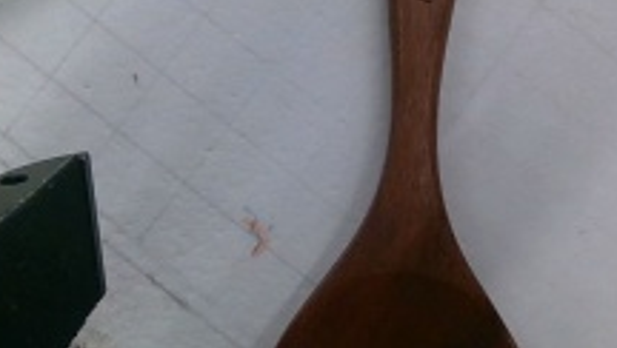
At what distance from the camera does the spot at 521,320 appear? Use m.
About 0.163 m.
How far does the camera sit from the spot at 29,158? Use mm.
About 169 mm.
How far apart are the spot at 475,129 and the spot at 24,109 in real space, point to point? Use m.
About 0.121 m.
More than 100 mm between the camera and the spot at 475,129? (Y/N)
Y.
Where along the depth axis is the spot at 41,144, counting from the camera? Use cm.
About 16.9 cm.
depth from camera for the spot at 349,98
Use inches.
About 6.5 in.
